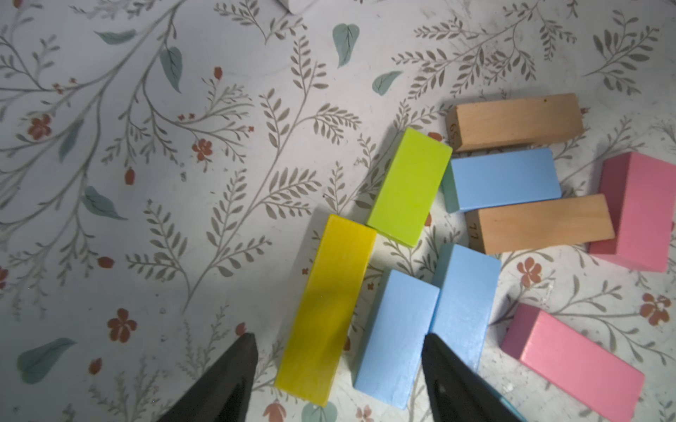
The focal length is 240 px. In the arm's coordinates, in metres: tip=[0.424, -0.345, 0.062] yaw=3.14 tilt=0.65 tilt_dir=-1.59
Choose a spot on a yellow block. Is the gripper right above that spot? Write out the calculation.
Yellow block: at (313, 350)
Spot straight below the gripper: (337, 322)
Gap right in the image ≈ -0.013 m
Gap up in the image ≈ -0.013 m
Image right, in the arm's axes = (cos(yaw), sin(yaw)) = (cos(3.14), sin(3.14)) = (-1.000, 0.002)
Image up, in the arm's axes = (-sin(yaw), cos(yaw)) = (-0.002, -1.000)
Move = gap right × image right + gap up × image up = -0.013 × (-1.000, 0.002) + (-0.013) × (-0.002, -1.000) = (0.013, 0.013) m
New position = tip + move = (0.424, -0.345) + (0.013, 0.013) = (0.437, -0.332) m
Distance to move = √(0.013² + 0.013²) = 0.018 m
Lined up (within 0.02 m)? 0.018 < 0.02, so yes
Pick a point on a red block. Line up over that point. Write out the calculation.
Red block: at (548, 346)
Spot straight below the gripper: (337, 322)
Gap right in the image ≈ 0.112 m
Gap up in the image ≈ -0.013 m
Image right, in the arm's axes = (cos(yaw), sin(yaw)) = (cos(3.14), sin(3.14)) = (-1.000, 0.002)
Image up, in the arm's axes = (-sin(yaw), cos(yaw)) = (-0.002, -1.000)
Move = gap right × image right + gap up × image up = 0.112 × (-1.000, 0.002) + (-0.013) × (-0.002, -1.000) = (-0.112, 0.013) m
New position = tip + move = (0.424, -0.345) + (-0.112, 0.013) = (0.312, -0.332) m
Distance to move = √((-0.112)² + 0.013²) = 0.113 m
Lined up before the move (within 0.02 m)? 0.113 ≥ 0.02, so no
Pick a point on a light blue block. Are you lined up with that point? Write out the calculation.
Light blue block: at (468, 271)
Spot straight below the gripper: (337, 322)
Gap right in the image ≈ 0.072 m
Gap up in the image ≈ 0.024 m
Image right, in the arm's axes = (cos(yaw), sin(yaw)) = (cos(3.14), sin(3.14)) = (-1.000, 0.002)
Image up, in the arm's axes = (-sin(yaw), cos(yaw)) = (-0.002, -1.000)
Move = gap right × image right + gap up × image up = 0.072 × (-1.000, 0.002) + 0.024 × (-0.002, -1.000) = (-0.072, -0.024) m
New position = tip + move = (0.424, -0.345) + (-0.072, -0.024) = (0.352, -0.369) m
Distance to move = √((-0.072)² + (-0.024)²) = 0.076 m
Lined up (within 0.02 m)? 0.076 ≥ 0.02, so no
